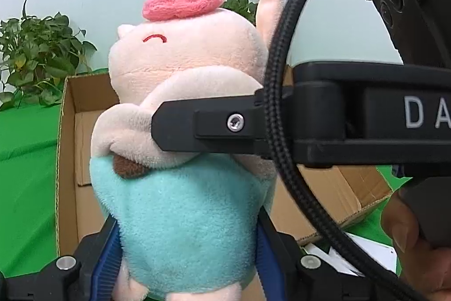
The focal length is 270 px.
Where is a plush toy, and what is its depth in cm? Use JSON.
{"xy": [184, 210], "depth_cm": 8.8}
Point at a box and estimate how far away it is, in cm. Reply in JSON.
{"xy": [85, 93], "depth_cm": 38.7}
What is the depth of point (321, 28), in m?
0.843
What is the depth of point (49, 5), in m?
0.834
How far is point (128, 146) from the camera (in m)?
0.093
